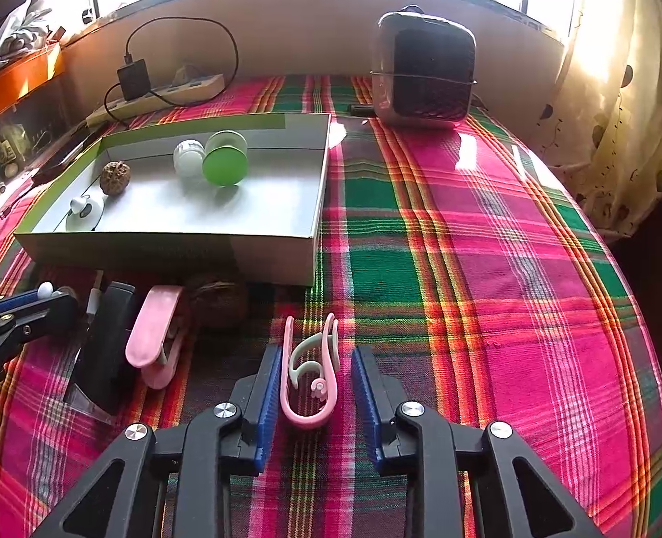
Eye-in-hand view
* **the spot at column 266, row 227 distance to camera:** 18 centimetres.
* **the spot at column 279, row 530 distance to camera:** 8 centimetres.
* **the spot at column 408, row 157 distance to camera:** 25 centimetres.
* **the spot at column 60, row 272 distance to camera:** 15 centimetres.
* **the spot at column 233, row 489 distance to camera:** 9 centimetres.
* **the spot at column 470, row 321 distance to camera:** 14 centimetres.
